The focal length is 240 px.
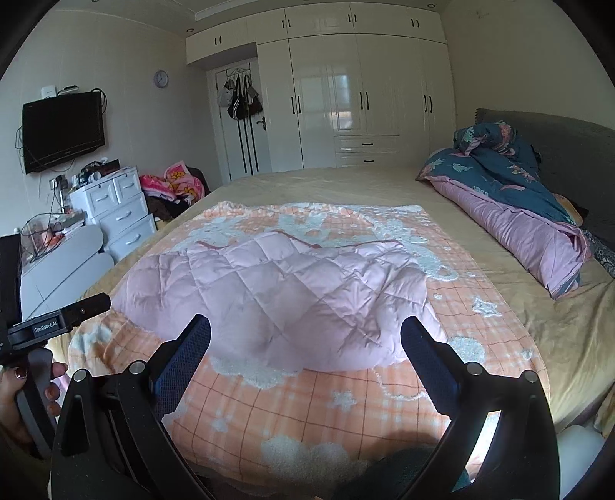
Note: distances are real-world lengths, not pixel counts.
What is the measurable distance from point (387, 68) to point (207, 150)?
106.23 inches

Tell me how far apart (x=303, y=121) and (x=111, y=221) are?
2.289m

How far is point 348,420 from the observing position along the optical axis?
0.249 meters

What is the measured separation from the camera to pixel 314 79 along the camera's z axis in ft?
7.283

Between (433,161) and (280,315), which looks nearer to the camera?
(280,315)

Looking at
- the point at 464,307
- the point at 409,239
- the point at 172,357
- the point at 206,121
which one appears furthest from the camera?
the point at 206,121

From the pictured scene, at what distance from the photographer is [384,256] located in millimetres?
423

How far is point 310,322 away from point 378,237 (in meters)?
0.475

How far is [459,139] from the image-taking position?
1.089 meters

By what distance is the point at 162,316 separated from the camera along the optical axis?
12.81 inches

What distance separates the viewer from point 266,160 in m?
3.283

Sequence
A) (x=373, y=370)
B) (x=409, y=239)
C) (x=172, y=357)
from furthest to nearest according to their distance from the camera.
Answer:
(x=409, y=239), (x=373, y=370), (x=172, y=357)

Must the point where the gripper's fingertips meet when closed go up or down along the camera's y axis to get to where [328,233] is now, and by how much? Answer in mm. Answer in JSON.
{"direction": "up", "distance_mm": 98}

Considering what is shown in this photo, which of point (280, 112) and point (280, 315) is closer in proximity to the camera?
point (280, 315)

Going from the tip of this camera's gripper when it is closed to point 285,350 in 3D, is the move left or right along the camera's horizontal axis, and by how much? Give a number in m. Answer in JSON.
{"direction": "left", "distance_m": 0.028}

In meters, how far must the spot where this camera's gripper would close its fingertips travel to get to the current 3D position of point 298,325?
0.182

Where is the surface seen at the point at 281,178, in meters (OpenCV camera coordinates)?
(-0.176, -0.532, 1.631)

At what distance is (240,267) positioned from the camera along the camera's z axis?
0.405m

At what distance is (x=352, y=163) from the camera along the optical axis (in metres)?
2.699

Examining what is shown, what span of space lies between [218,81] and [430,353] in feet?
13.114

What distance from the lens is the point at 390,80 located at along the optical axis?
210.2cm

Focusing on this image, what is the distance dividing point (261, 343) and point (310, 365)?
7.3cm

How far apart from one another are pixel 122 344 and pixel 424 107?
3.233m

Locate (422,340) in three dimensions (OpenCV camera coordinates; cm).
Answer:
(5.0, 3.8, 8.8)

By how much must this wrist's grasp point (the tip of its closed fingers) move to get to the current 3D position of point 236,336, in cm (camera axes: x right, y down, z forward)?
(-9.5, 7.8, 17.1)

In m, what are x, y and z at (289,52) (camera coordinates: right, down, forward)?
(-0.197, -2.394, 2.055)
